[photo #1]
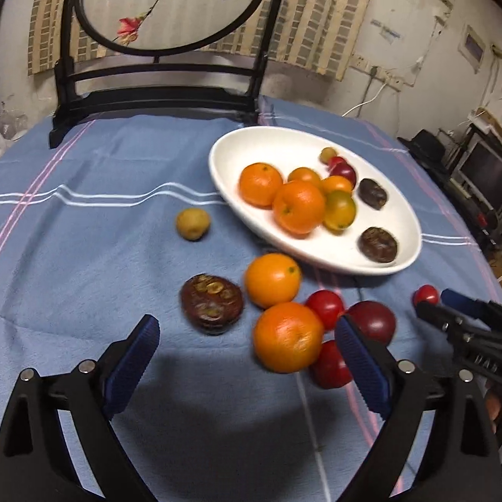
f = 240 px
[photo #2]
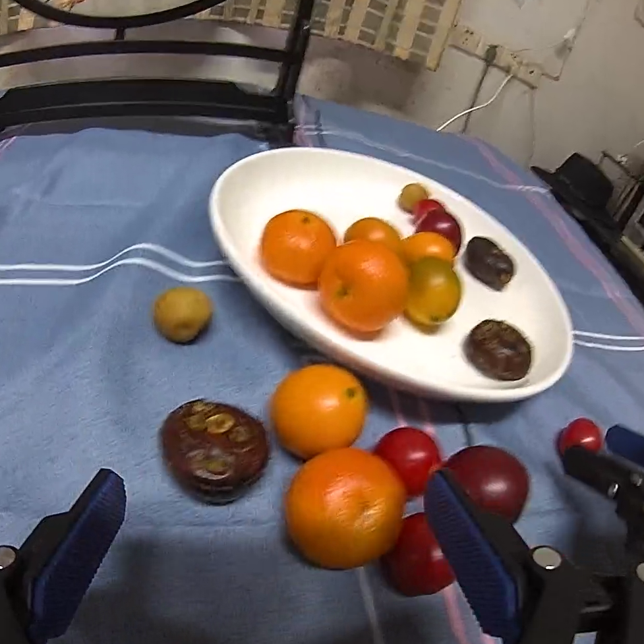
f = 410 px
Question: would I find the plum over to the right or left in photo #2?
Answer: Right.

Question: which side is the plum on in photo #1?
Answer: Right.

